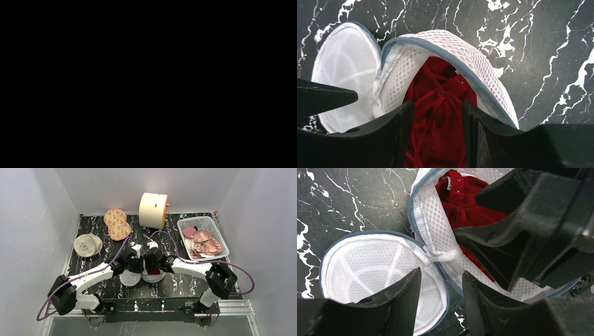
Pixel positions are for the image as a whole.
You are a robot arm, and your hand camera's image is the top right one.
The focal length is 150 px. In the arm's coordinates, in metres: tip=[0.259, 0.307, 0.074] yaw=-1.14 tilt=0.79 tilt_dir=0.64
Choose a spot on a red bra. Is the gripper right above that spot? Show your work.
Red bra: pixel (437, 76)
Spot straight below the gripper: (442, 98)
Error right in the picture ≈ -0.006 m
Error up in the picture ≈ 0.025 m
Picture right, in the arm's axes = (cos(yaw), sin(yaw)) = (cos(-1.14), sin(-1.14)) = (0.418, -0.909)
Picture up, in the arm's axes = (-sin(yaw), cos(yaw)) = (0.909, 0.418)
Move = error right × picture right + error up × picture up = -0.006 × (0.418, -0.909) + 0.025 × (0.909, 0.418) = (0.020, 0.016) m
Target = tip + move = (0.259, 0.307) + (0.020, 0.016) = (0.279, 0.323) m
Distance to move = √(0.020² + 0.016²) = 0.026 m
Lined up (within 0.02 m)? 0.026 ≥ 0.02, so no
